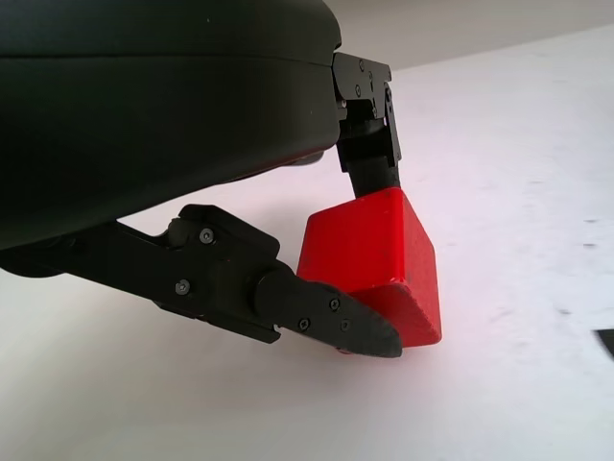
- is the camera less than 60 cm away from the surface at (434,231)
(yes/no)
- yes
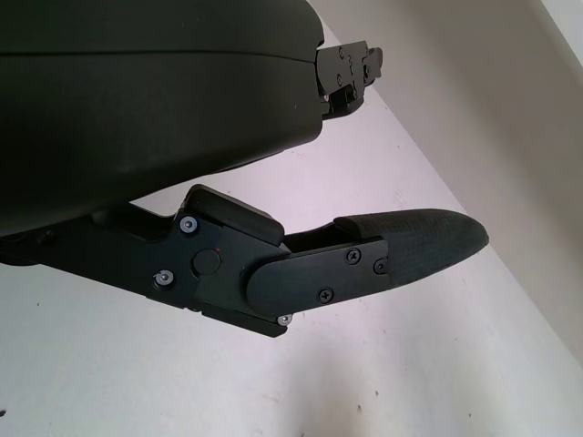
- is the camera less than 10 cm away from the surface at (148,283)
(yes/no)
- yes
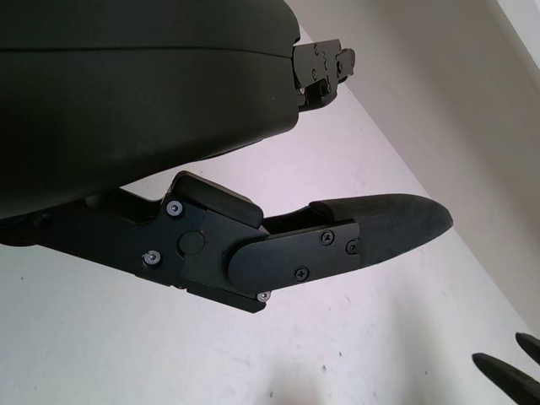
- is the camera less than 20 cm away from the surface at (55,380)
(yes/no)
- yes
